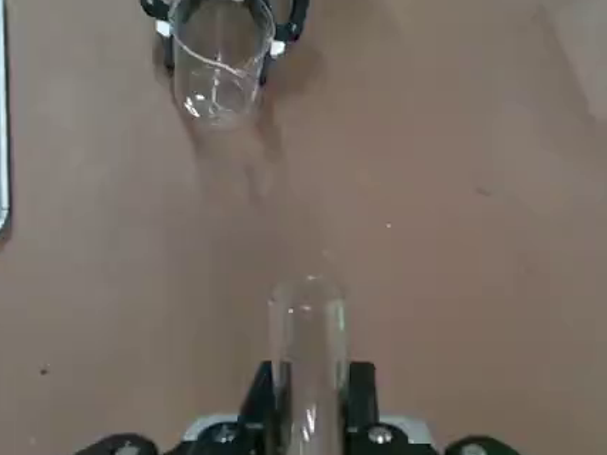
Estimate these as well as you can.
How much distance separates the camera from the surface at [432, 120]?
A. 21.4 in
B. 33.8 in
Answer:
A
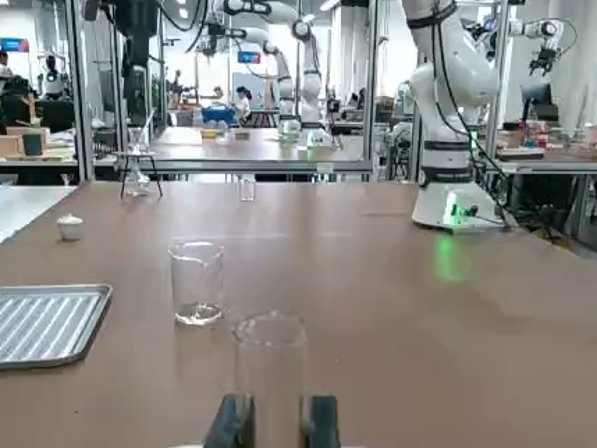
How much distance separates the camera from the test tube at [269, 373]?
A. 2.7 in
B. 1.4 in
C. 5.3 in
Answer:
C
